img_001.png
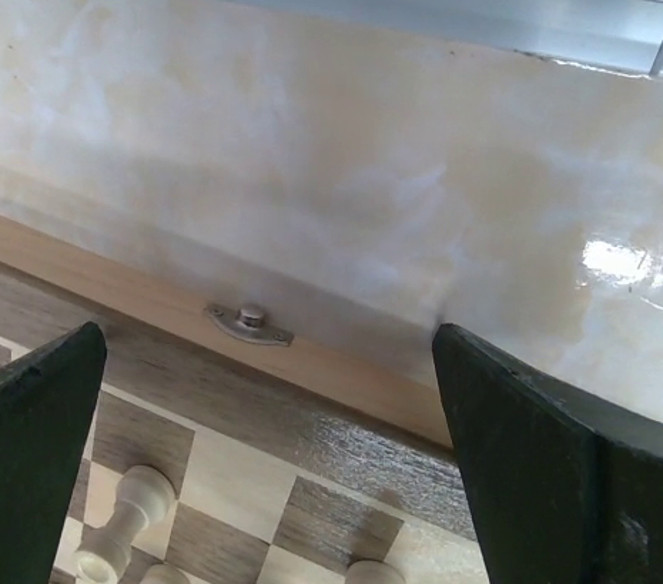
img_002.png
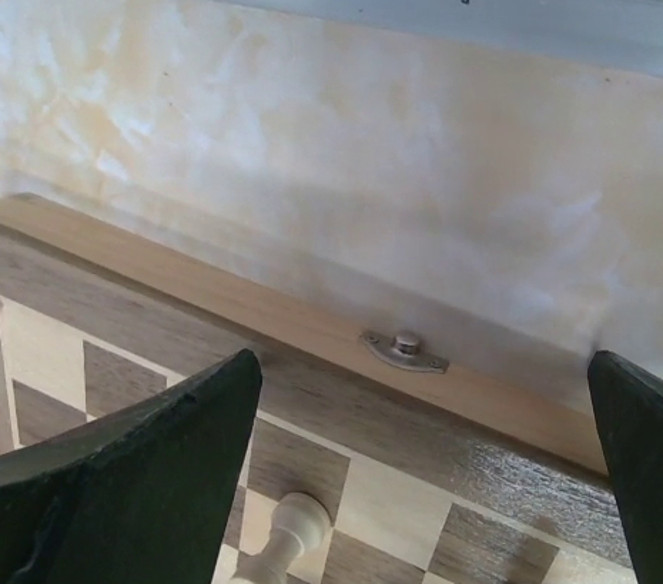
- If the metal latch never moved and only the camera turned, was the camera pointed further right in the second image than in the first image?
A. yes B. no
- B
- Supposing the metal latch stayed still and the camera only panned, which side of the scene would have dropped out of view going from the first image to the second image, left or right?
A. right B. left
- A
